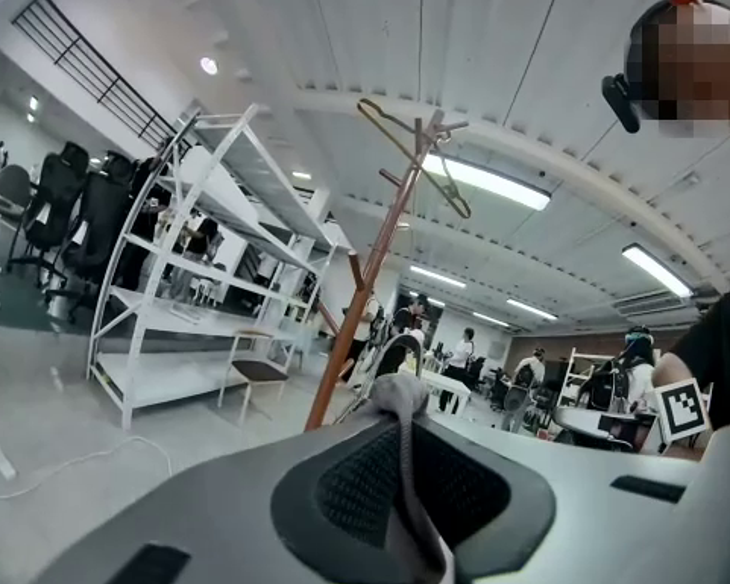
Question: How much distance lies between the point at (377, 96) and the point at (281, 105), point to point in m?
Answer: 1.01 metres

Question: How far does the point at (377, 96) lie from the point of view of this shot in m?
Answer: 1.70 metres

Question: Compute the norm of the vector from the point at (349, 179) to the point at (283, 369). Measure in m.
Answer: 2.83 metres

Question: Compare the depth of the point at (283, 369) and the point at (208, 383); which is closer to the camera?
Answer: the point at (208, 383)

